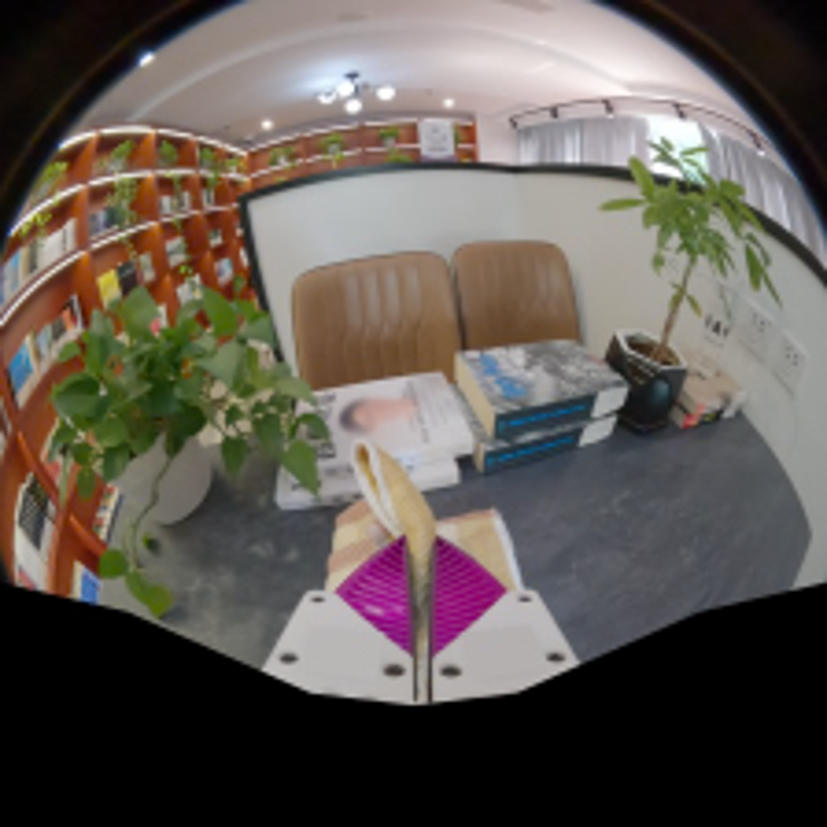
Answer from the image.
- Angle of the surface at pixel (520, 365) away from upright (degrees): 88
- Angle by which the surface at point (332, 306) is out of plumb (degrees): 15
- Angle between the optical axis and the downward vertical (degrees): 50
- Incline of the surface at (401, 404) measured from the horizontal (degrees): 1
